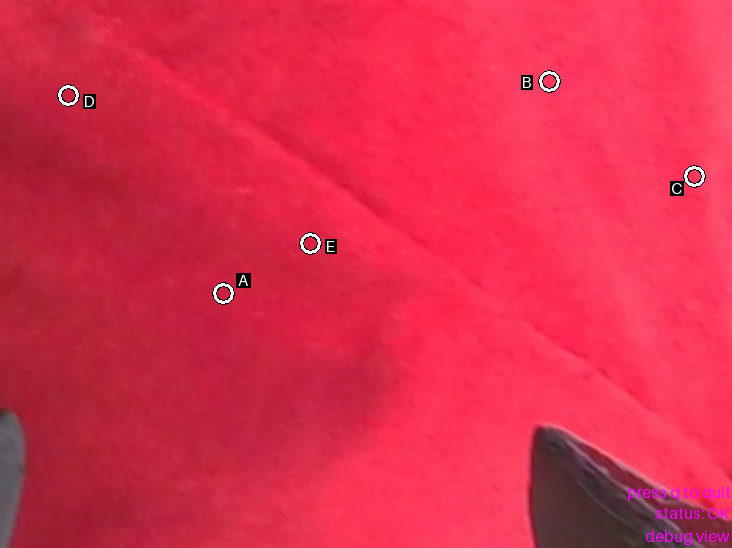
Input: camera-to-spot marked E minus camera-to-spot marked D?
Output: 40 mm
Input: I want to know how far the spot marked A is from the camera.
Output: 176 mm
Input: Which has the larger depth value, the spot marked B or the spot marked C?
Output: the spot marked C
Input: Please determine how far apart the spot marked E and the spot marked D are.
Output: 60 mm
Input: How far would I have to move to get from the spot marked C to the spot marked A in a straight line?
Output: 162 mm
